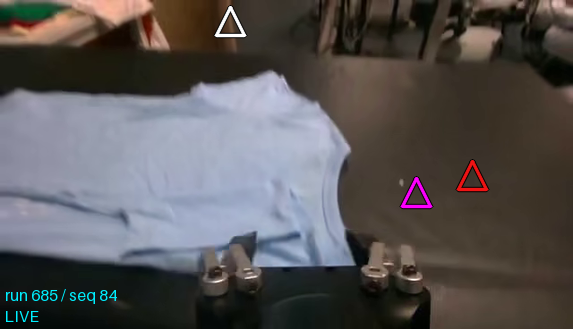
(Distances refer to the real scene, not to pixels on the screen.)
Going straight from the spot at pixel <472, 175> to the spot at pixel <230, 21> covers 139.3 centimeters.
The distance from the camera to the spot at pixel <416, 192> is 41.1 centimeters.
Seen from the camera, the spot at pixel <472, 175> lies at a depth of 43.9 centimeters.
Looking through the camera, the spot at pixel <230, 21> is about 146.6 centimeters away.
